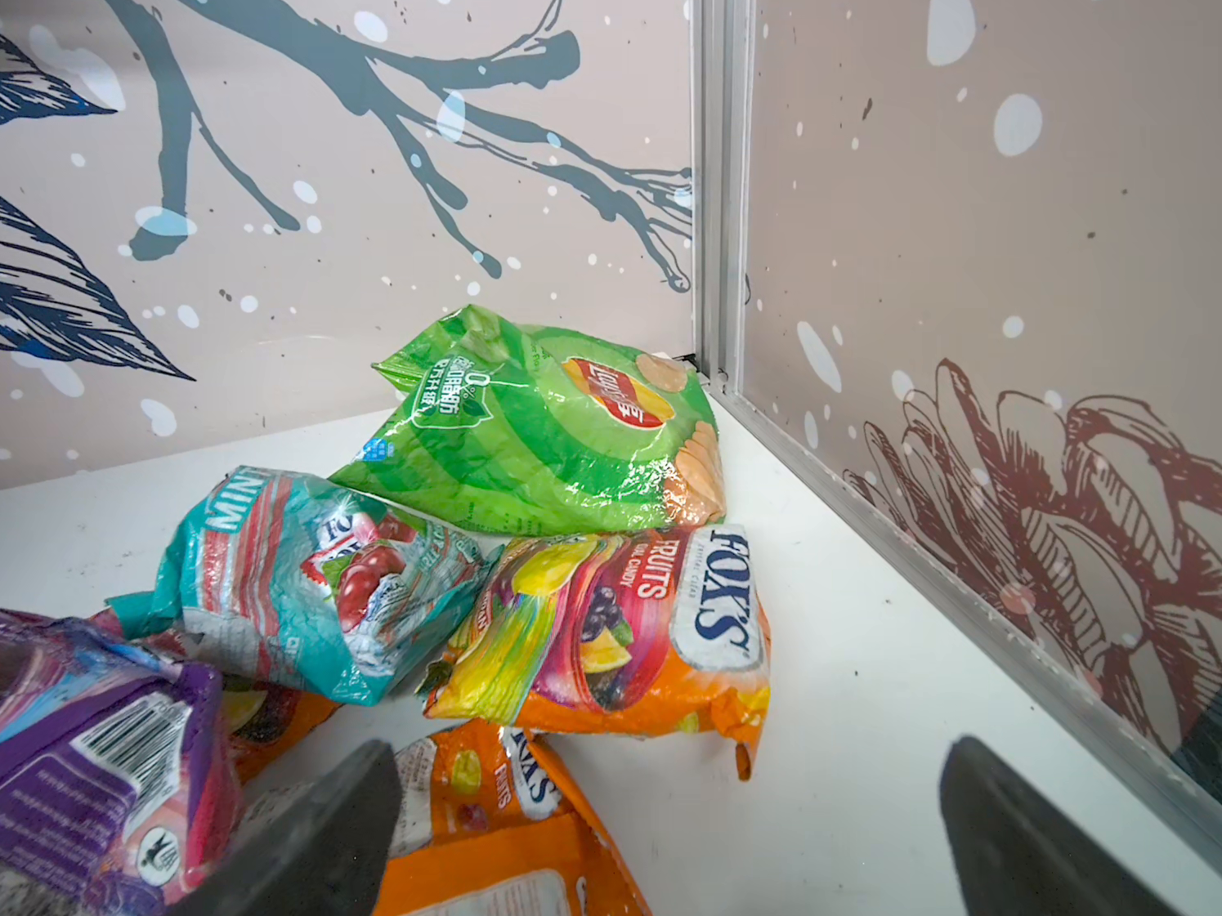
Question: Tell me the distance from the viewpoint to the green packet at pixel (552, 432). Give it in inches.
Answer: 10.7

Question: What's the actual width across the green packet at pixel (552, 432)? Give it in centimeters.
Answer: 16.5

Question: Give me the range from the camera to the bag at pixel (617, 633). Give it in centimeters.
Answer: 19.0

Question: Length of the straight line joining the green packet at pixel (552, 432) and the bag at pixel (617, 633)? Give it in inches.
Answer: 4.5

